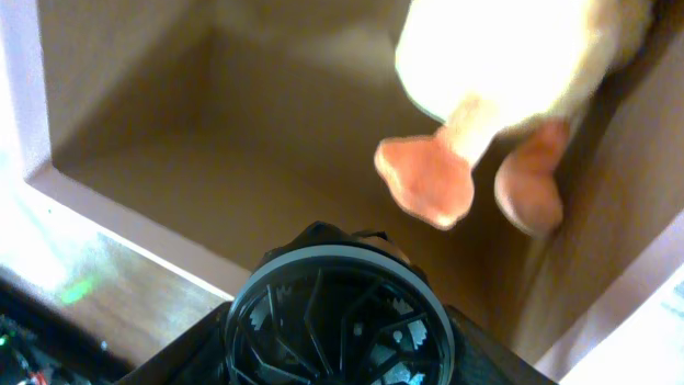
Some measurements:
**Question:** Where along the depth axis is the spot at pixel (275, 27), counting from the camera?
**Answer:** Roughly 180 millimeters.

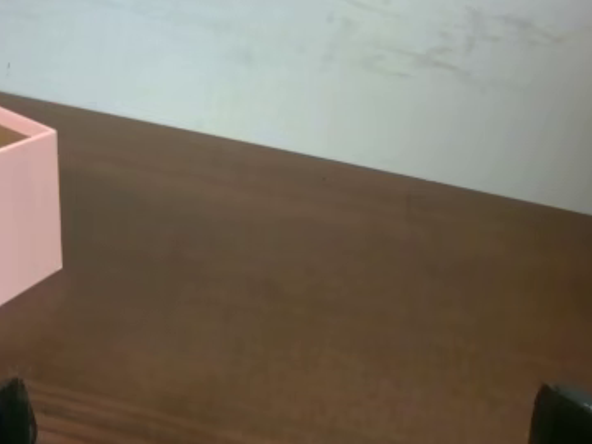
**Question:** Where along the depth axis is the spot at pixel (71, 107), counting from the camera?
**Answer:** Roughly 608 millimeters.

